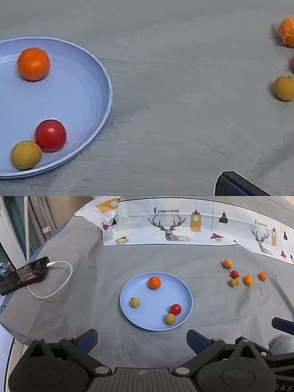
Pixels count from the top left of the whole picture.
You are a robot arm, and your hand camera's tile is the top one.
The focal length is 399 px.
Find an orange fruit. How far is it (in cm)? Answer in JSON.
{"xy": [34, 63], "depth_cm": 44.0}
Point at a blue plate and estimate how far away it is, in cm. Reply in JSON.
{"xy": [95, 106], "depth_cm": 40.5}
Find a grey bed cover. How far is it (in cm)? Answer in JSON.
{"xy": [174, 21], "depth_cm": 51.5}
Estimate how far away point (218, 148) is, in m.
0.360
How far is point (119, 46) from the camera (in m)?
0.488
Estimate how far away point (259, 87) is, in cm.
41.3
